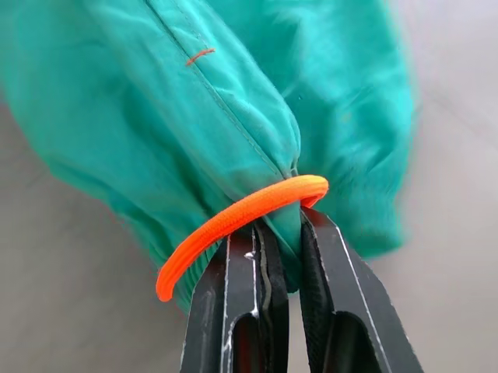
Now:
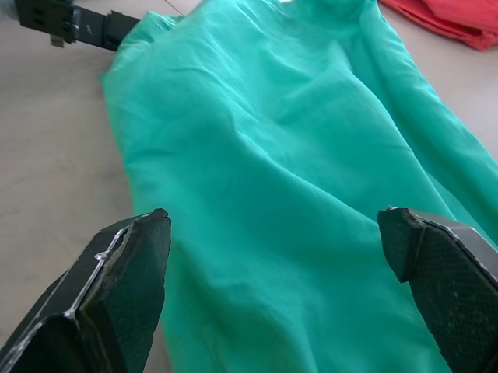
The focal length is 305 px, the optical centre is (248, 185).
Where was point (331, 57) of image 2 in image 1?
out of view
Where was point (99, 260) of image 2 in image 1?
on the gripper
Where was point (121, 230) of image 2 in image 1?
on the gripper
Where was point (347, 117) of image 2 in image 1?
out of view
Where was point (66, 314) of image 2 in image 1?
on the gripper
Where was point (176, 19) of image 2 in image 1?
out of view
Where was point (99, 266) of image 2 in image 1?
on the gripper
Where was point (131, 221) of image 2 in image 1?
on the gripper
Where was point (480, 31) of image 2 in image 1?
out of view
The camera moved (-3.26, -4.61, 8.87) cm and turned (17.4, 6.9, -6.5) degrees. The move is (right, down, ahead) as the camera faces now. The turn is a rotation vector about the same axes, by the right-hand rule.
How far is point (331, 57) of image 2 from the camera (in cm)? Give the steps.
Same point in image 1: out of view, so can't triangulate
Depth: about 20.5 cm
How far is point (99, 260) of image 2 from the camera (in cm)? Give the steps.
Same point in image 1: it moves with the camera, so can't triangulate
Depth: about 6.5 cm
